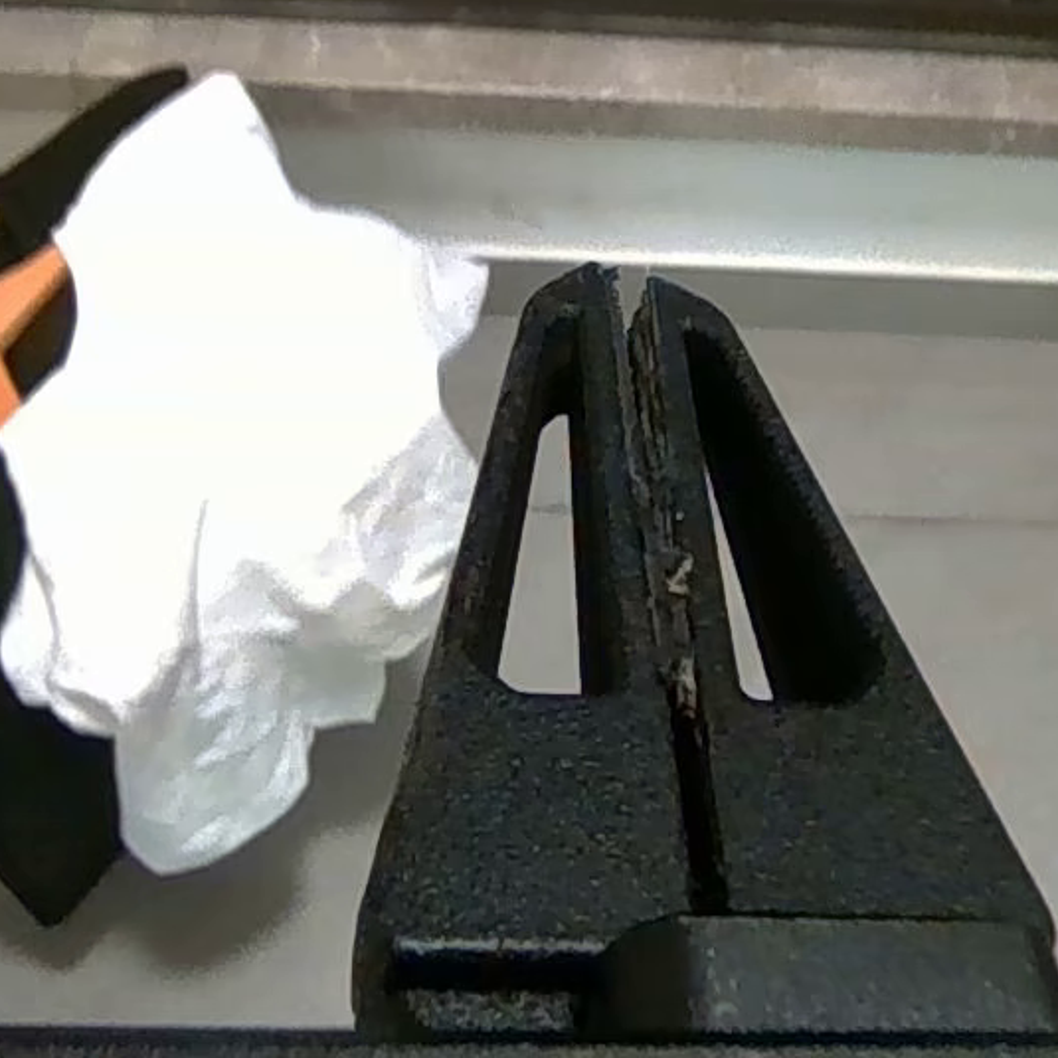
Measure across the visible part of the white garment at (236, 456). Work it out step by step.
Actual span ≈ 36.5 cm
Endpoints: (129, 845), (307, 203)
Span in pixels = sqrt((307 - 129)^2 + (845 - 203)^2) = 666 px
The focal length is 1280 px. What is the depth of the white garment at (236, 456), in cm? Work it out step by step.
Depth = focal length * actual span / span in pixels = 1280 * 36.5 / 666 = 70.2 cm
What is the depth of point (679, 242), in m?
1.213
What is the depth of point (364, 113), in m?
1.080
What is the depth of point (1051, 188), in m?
1.171
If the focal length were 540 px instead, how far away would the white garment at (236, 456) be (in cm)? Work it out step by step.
Depth = focal length * actual span / span in pixels = 540 * 36.5 / 666 = 29.6 cm
